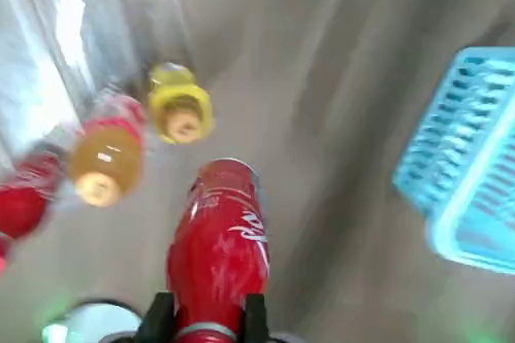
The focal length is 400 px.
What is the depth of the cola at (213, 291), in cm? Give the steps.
Real span ~ 3.5 cm
Edge pixels: (169, 290), (261, 294)
Span in the image = sqrt((261 - 169)**2 + (294 - 290)**2) = 92 px
Distance = focal length * real span / span in the image = 400 * 3.5 / 92 = 15.2 cm
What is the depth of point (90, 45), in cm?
53.0
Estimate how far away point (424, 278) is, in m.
0.813
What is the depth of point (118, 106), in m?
0.435
